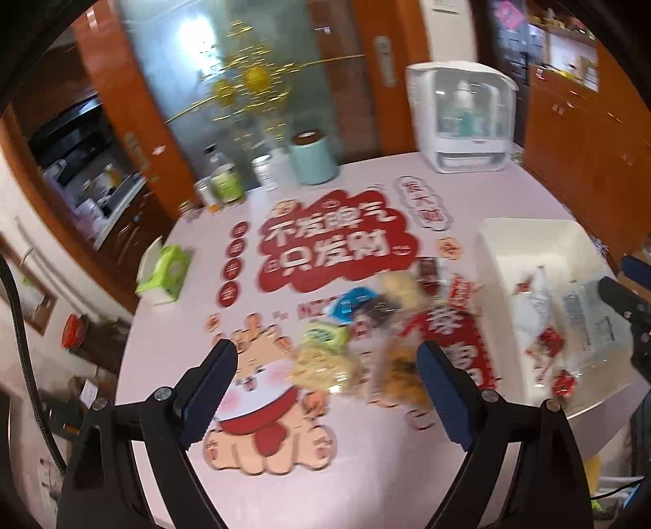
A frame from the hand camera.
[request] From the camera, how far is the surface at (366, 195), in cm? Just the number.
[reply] 57.0
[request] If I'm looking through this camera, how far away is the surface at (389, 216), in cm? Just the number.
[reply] 50.6
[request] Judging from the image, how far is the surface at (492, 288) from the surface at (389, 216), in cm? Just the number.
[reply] 26.8
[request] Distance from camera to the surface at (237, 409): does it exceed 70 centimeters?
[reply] no
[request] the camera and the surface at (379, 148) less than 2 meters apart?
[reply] yes
